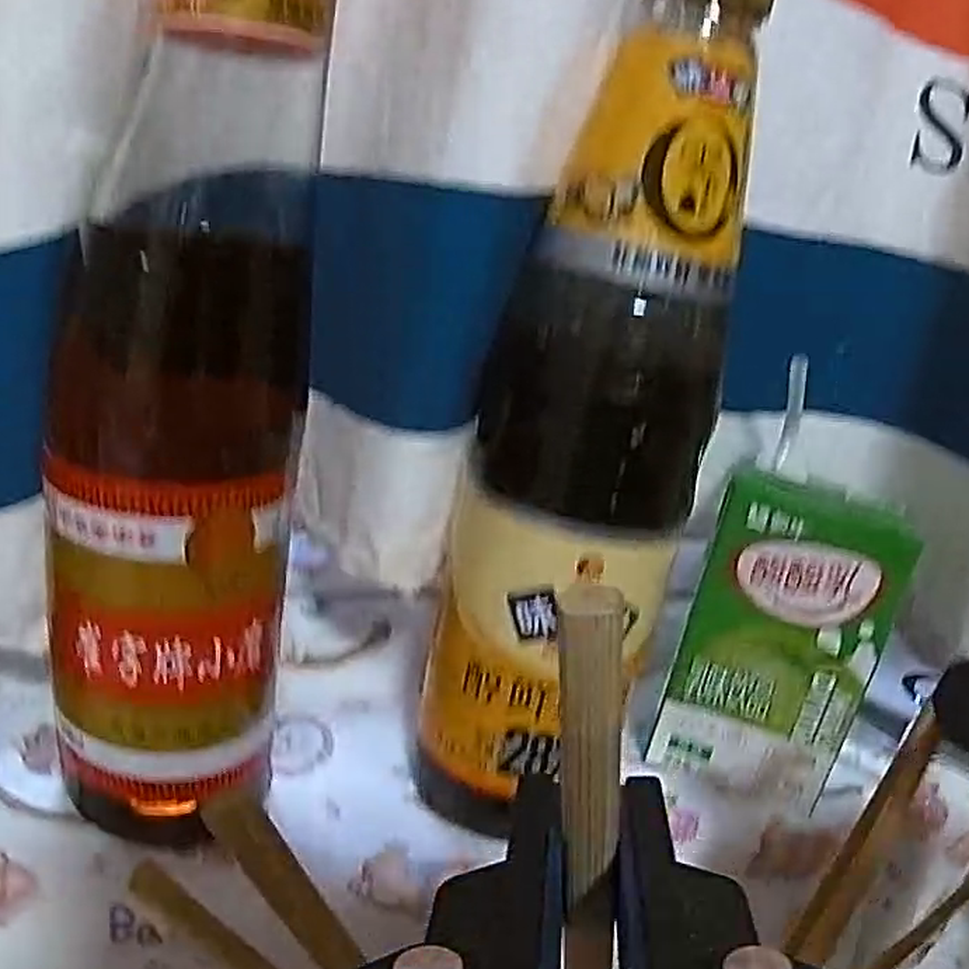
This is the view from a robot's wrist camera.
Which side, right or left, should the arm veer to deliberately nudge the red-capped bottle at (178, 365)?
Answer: Left.
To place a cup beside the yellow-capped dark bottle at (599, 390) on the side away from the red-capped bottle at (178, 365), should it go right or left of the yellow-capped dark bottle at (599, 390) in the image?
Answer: Right.
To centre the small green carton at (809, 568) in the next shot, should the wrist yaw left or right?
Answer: Right.
